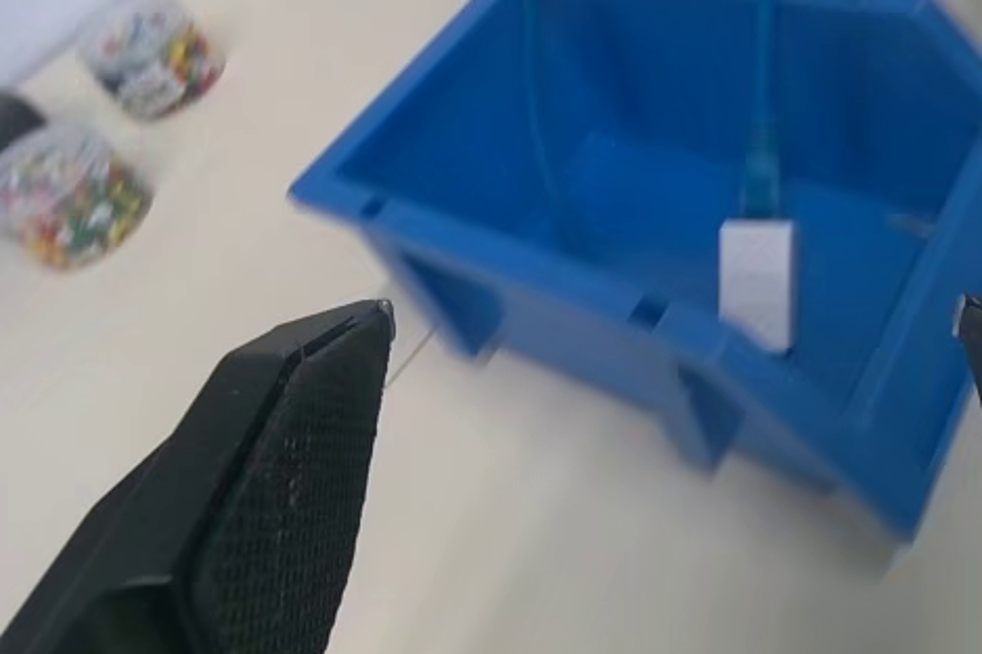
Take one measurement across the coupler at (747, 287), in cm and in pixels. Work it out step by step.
True span ≈ 2.2 cm
Endpoints: (719, 287), (792, 287)
Span in pixels = 792 - 719 = 73 px
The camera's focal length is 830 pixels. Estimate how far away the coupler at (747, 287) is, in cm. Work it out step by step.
Depth = focal length · true span / span in pixels = 830 · 2.2 / 73 = 25.0 cm
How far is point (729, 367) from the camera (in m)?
0.174
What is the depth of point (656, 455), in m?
0.254
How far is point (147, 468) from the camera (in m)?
0.067
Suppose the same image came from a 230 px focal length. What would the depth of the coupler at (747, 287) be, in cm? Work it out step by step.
Depth = focal length · true span / span in pixels = 230 · 2.2 / 73 = 6.9 cm
